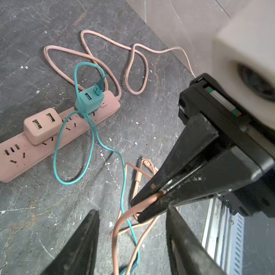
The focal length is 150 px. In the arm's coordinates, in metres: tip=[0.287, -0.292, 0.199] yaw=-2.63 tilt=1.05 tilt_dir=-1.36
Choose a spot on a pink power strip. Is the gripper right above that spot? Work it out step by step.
Pink power strip: pixel (7, 166)
Where the gripper would land: (78, 222)
Gap right in the image ≈ -0.104 m
Gap up in the image ≈ 0.060 m
Image right, in the arm's axes = (cos(yaw), sin(yaw)) = (cos(-2.63), sin(-2.63)) = (-0.872, -0.490)
Image up, in the arm's axes = (-sin(yaw), cos(yaw)) = (0.490, -0.872)
Move = gap right × image right + gap up × image up = -0.104 × (-0.872, -0.490) + 0.060 × (0.490, -0.872) = (0.120, -0.001) m
Target = tip + move = (0.287, -0.292) + (0.120, -0.001) = (0.407, -0.293) m
Distance to move = √(0.120² + (-0.001)²) = 0.120 m
Lined up (within 0.02 m)? 0.120 ≥ 0.02, so no
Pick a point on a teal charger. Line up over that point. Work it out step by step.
Teal charger: pixel (89, 102)
Where the gripper would land: (78, 222)
Gap right in the image ≈ -0.021 m (measured in the arm's xy plane; from this camera angle, the point appears right of the landing spot)
Gap up in the image ≈ 0.155 m
Image right, in the arm's axes = (cos(yaw), sin(yaw)) = (cos(-2.63), sin(-2.63)) = (-0.872, -0.490)
Image up, in the arm's axes = (-sin(yaw), cos(yaw)) = (0.490, -0.872)
Move = gap right × image right + gap up × image up = -0.021 × (-0.872, -0.490) + 0.155 × (0.490, -0.872) = (0.094, -0.125) m
Target = tip + move = (0.287, -0.292) + (0.094, -0.125) = (0.381, -0.417) m
Distance to move = √(0.094² + (-0.125)²) = 0.156 m
Lined up to begin with (within 0.02 m)? 0.156 ≥ 0.02, so no
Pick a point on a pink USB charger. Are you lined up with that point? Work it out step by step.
Pink USB charger: pixel (42, 126)
Where the gripper would land: (78, 222)
Gap right in the image ≈ -0.074 m
Gap up in the image ≈ 0.100 m
Image right, in the arm's axes = (cos(yaw), sin(yaw)) = (cos(-2.63), sin(-2.63)) = (-0.872, -0.490)
Image up, in the arm's axes = (-sin(yaw), cos(yaw)) = (0.490, -0.872)
Move = gap right × image right + gap up × image up = -0.074 × (-0.872, -0.490) + 0.100 × (0.490, -0.872) = (0.114, -0.051) m
Target = tip + move = (0.287, -0.292) + (0.114, -0.051) = (0.401, -0.343) m
Distance to move = √(0.114² + (-0.051)²) = 0.125 m
Lined up (within 0.02 m)? 0.125 ≥ 0.02, so no
